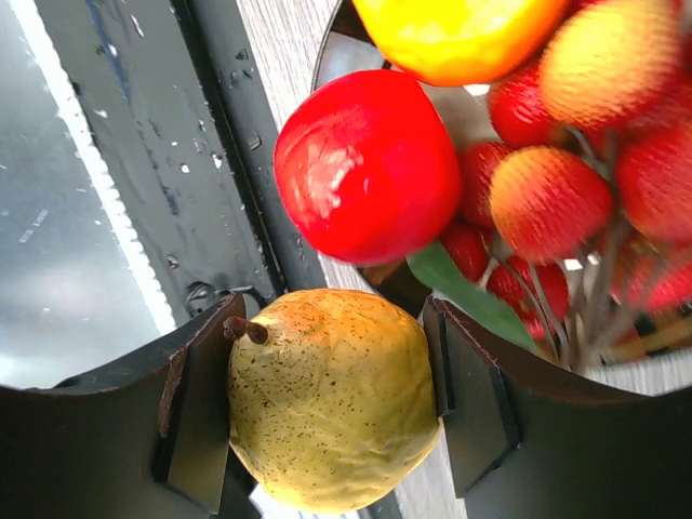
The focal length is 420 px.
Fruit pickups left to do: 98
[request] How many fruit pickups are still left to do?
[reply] There are 98 fruit pickups left to do.
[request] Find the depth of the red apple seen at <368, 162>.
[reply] about 148mm
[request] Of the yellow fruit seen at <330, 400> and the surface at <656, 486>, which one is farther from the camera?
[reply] the yellow fruit seen at <330, 400>
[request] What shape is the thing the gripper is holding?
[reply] It is roundish, with a short stem sticking out.
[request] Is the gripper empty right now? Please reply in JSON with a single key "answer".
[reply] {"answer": "no"}
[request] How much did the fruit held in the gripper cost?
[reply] Can't tell from the photo.
